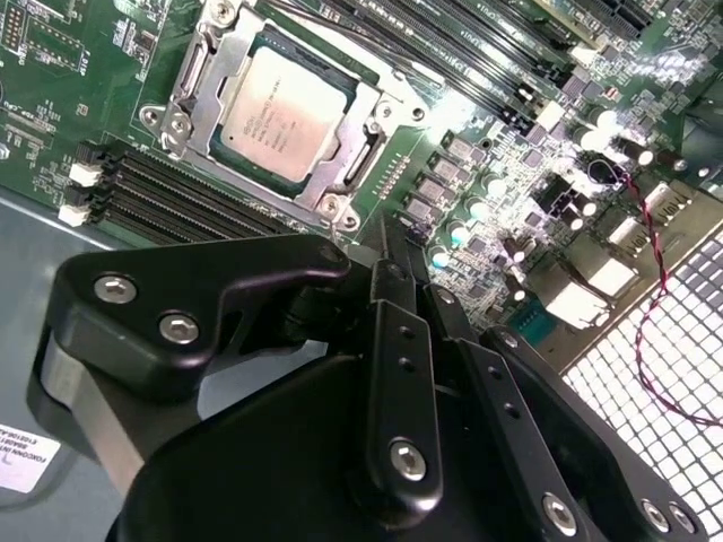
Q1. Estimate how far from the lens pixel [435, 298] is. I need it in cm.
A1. I'd say 12.2 centimeters.

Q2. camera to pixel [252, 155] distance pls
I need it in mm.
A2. 183 millimeters.

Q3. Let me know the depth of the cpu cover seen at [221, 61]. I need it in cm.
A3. Depth: 16.6 centimeters.

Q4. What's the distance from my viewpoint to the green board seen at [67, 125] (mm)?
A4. Roughly 184 millimeters.

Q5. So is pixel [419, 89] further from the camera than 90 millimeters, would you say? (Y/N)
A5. Y.

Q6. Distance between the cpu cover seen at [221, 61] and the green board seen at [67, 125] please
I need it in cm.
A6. Straight line: 7.5 centimeters.

